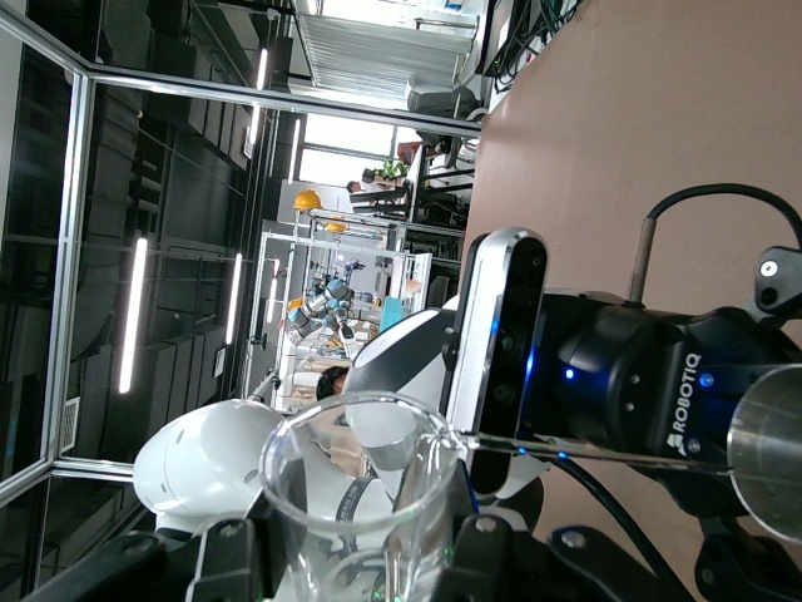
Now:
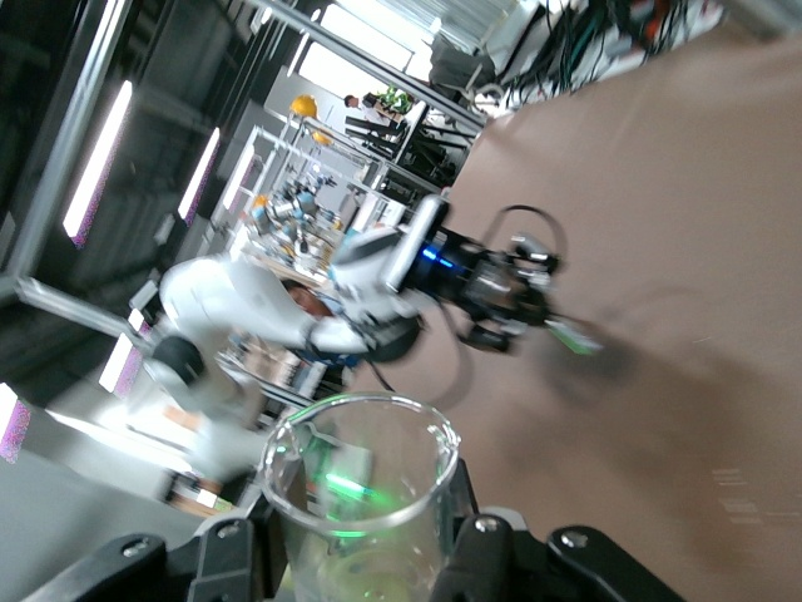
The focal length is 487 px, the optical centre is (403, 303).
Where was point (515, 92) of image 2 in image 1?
[502, 75]
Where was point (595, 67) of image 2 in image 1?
out of view
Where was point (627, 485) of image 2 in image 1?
out of view
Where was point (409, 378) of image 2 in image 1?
hidden
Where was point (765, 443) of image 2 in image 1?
out of view
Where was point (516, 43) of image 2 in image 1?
[484, 31]
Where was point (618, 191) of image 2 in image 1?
[699, 56]
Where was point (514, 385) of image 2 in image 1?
hidden
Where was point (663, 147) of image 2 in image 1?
out of view
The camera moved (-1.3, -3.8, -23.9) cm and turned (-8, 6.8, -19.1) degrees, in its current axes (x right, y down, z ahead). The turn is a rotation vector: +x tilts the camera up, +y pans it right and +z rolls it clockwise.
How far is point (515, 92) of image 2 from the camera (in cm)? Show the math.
In image 1: (502, 75)
Lens distortion: small
Corrected for the turn = (502, 75) rotated by (8, -6.8, 19.1) degrees = (532, 34)
Parallax in y = 34 - 92 = -58 px
Pixels from centre = 34 - 303 = -269 px
Depth = (focal length * move down - pixels from centre * move ahead) / parallax = (487 * (-3.8) - (-269) * (-23.9)) / (-58) = (-1850.6 - 6429.1) / (-58) = -8279.7 / (-58) = 142.8 cm
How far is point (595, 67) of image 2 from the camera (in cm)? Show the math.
In image 1: out of view, so can't triangulate
Depth ≈ 97.1 cm
